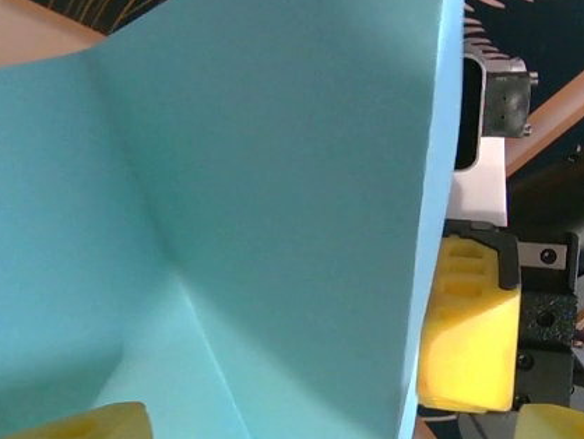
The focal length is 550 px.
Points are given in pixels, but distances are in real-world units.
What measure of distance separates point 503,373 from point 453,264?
1.42 inches

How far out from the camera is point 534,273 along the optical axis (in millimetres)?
203

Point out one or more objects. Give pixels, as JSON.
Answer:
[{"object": "creased paper", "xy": [201, 241]}]

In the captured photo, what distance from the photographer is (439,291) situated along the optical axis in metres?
0.152

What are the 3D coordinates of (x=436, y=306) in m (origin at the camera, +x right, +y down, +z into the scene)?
(0.038, 0.023, 0.144)

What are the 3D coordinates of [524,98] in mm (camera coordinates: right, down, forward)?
(83, -43, 192)

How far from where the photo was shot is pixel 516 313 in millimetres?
147

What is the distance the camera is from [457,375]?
0.455ft

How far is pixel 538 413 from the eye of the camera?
8.4 cm

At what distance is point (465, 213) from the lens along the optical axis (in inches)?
8.46

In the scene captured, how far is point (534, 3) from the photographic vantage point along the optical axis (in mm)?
645

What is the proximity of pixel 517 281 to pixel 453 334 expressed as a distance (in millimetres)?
32

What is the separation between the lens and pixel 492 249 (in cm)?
17.5
